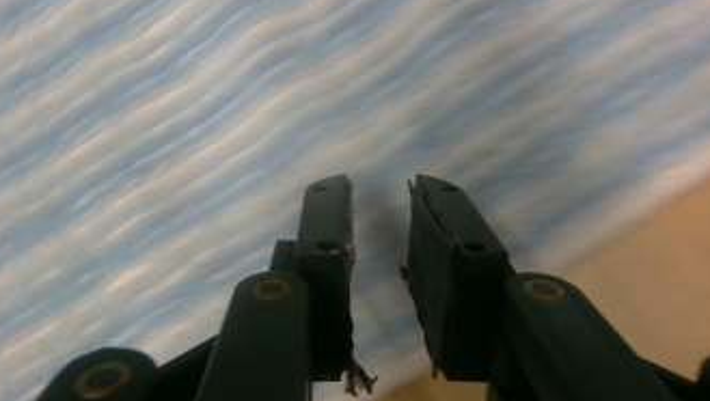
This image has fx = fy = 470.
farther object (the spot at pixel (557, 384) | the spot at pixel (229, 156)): The spot at pixel (229, 156)
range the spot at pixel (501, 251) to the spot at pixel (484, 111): 6.3 cm
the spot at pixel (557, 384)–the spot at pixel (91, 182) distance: 12.4 cm
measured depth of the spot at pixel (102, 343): 12.5 cm
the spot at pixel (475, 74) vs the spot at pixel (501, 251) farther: The spot at pixel (475, 74)
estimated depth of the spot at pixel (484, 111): 12.9 cm
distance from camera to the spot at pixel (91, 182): 12.8 cm
